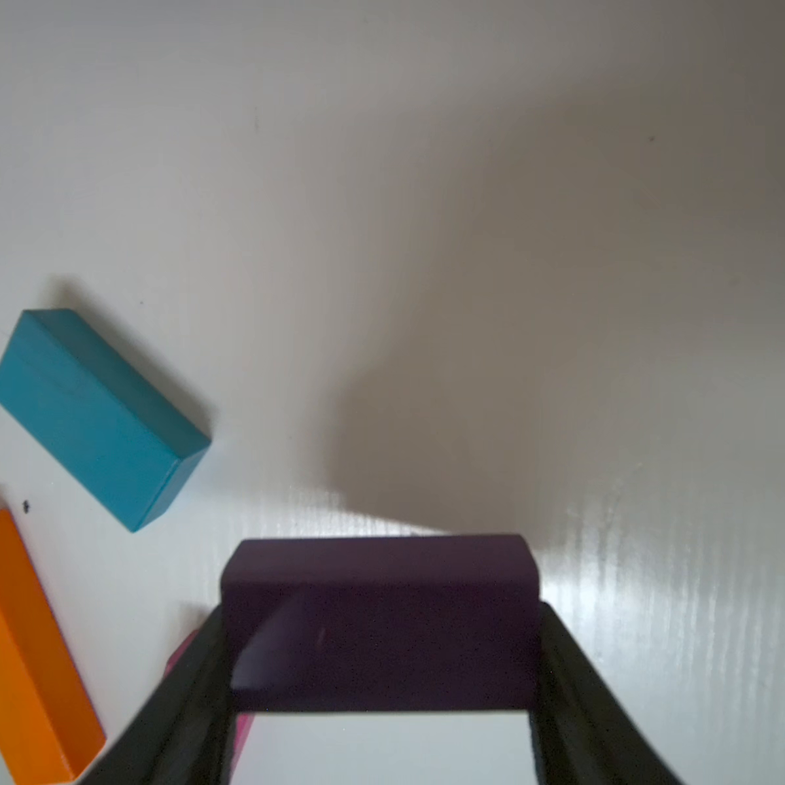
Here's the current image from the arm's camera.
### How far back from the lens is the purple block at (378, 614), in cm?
8.0

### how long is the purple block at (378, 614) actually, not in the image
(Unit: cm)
5.8

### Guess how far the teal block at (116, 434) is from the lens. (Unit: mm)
121

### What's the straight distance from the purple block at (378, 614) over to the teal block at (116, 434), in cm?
8.6

